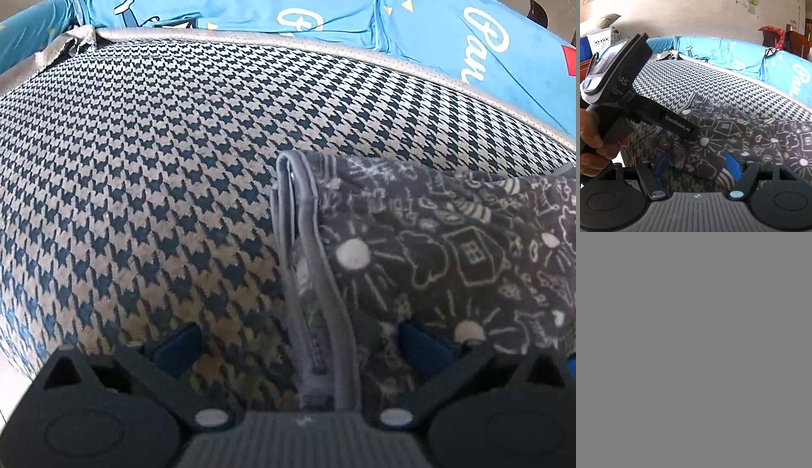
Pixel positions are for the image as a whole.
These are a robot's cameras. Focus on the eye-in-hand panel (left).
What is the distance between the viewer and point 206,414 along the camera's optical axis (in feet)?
0.196

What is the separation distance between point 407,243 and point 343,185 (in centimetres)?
5.4

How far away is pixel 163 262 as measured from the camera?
0.183m

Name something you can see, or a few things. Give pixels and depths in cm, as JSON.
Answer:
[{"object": "cushion", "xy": [129, 173], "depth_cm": 23.9}, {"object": "garment", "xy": [443, 249], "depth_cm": 16.2}]

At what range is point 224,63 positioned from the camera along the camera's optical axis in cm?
38.7

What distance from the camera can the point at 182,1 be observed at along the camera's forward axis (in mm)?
453

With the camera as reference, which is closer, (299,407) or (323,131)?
(299,407)

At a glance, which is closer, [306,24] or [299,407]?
[299,407]

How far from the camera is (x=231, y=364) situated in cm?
14.5

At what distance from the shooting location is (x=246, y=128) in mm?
286

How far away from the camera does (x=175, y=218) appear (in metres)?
0.208

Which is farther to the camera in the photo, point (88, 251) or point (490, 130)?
point (490, 130)

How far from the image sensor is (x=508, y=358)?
0.227ft

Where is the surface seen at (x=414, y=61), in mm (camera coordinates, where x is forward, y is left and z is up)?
(406, -193, 274)

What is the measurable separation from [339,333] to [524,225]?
17.4 cm

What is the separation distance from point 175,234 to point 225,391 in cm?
10.8

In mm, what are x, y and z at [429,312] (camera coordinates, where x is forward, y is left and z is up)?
(144, -72, -39)

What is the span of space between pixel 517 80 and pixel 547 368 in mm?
504
